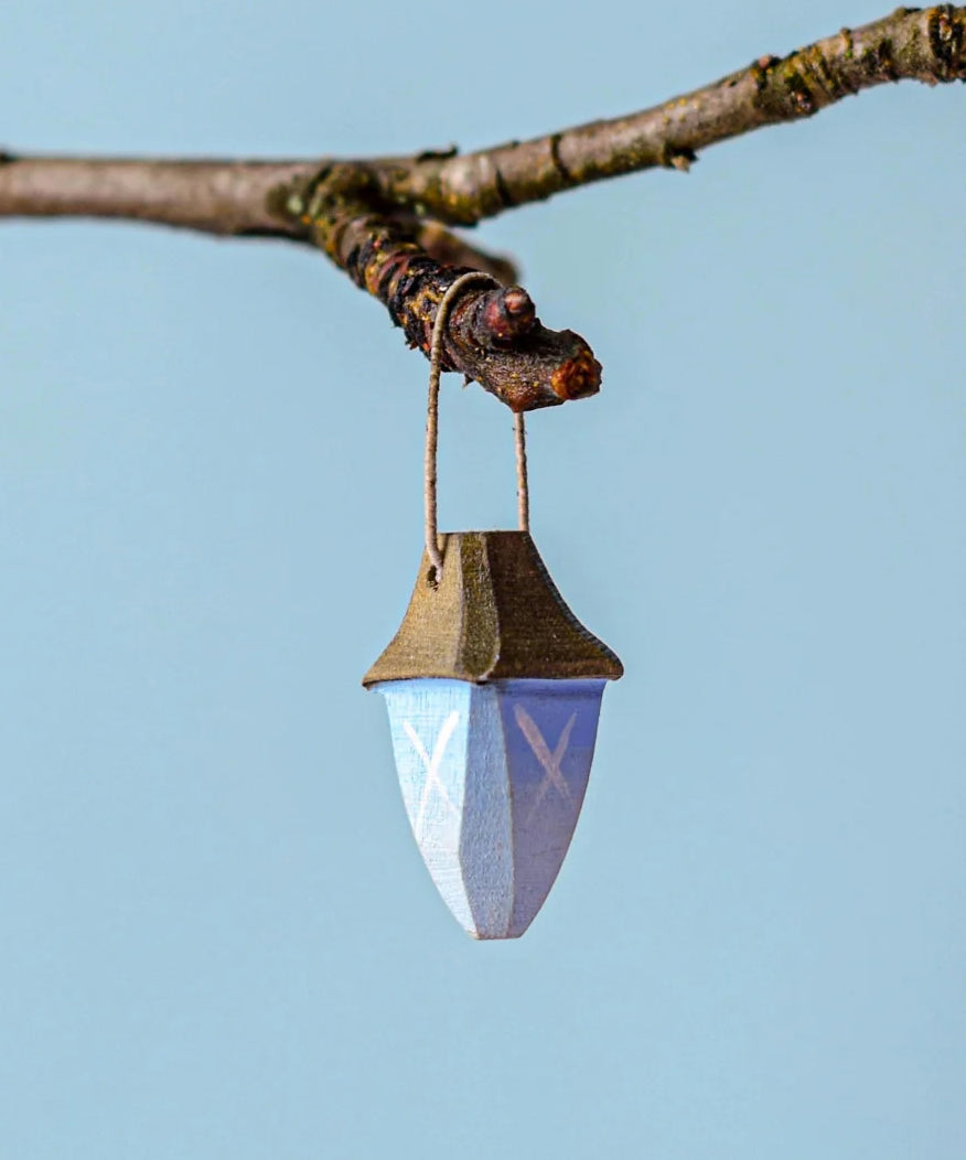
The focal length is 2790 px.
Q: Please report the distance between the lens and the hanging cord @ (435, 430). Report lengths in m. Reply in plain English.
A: About 0.315 meters from the camera.
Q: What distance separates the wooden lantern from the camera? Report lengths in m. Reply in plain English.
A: The camera is 0.307 meters from the wooden lantern.
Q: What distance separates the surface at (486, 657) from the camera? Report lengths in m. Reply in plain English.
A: Close to 0.305 meters.
